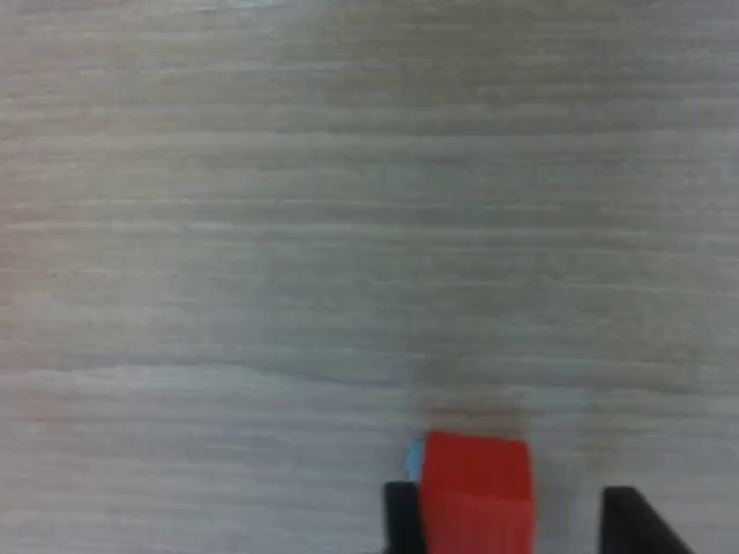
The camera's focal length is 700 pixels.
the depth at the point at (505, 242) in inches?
Approx. 6.3 inches.

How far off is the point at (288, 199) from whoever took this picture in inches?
Approx. 6.6 inches.

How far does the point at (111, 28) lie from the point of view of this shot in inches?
Approx. 6.4 inches.

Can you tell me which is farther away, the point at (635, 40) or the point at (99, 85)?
The point at (99, 85).

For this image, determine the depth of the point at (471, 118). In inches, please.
Approx. 6.1 inches.

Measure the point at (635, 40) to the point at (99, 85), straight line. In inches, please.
Approx. 4.7 inches.

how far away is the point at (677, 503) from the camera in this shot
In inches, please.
Approx. 6.8 inches.

